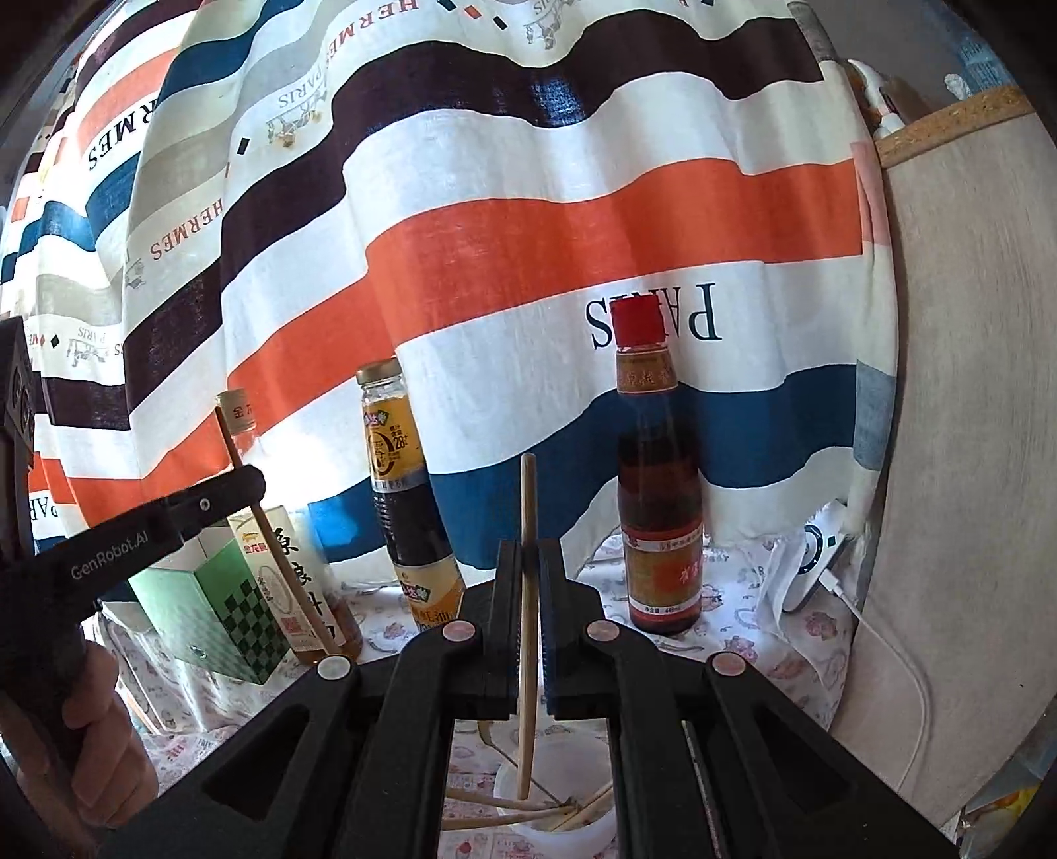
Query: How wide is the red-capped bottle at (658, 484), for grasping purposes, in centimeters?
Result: 5.5cm.
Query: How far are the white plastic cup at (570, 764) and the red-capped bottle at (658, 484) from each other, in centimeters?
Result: 22.9cm.
